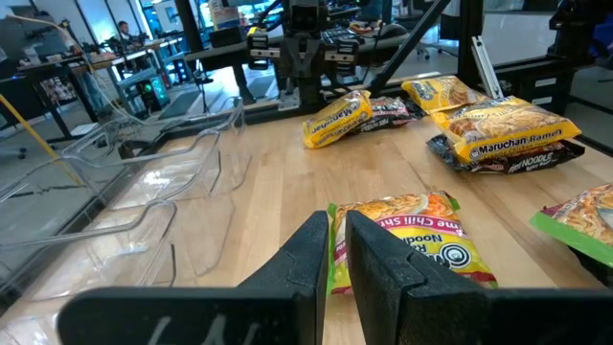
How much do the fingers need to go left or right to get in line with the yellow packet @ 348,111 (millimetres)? Right by 55 millimeters.
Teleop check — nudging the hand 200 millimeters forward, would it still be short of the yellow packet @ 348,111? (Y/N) Y.
